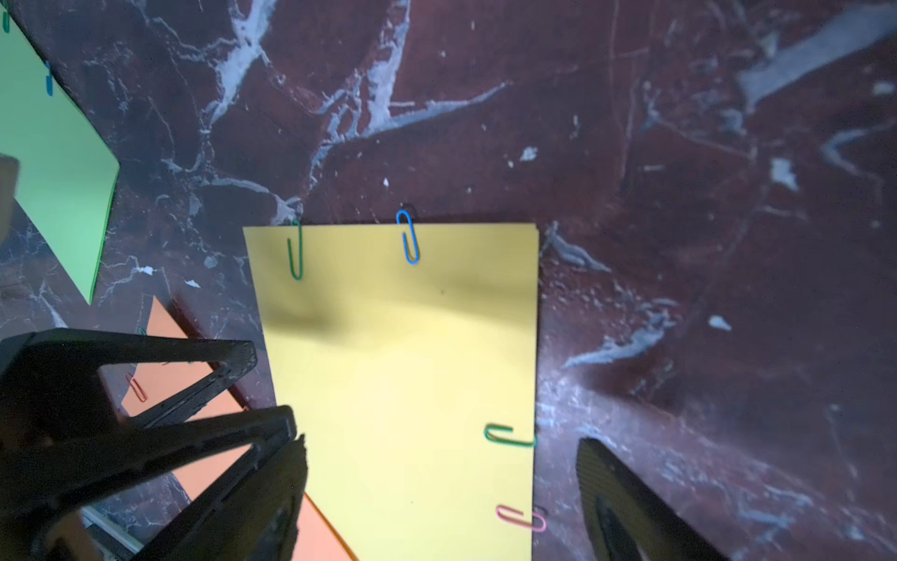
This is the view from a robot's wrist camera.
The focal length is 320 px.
TCP approach distance the orange sheet at (x=170, y=381)	4.6 inches
the orange sheet at (x=170, y=381) left-right relation to gripper	Left
